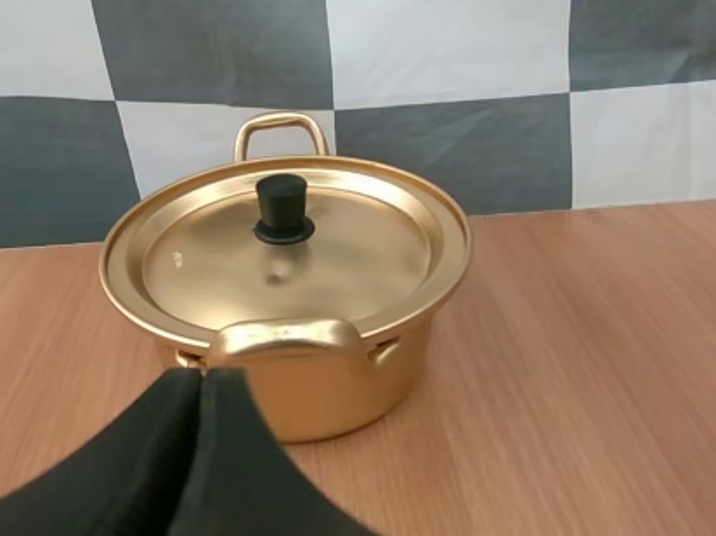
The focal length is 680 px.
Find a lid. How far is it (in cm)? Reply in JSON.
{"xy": [323, 235], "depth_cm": 31.5}
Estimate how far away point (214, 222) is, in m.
0.333
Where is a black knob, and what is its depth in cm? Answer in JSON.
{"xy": [285, 224], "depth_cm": 30.7}
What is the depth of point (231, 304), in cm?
27.2
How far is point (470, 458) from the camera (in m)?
0.281
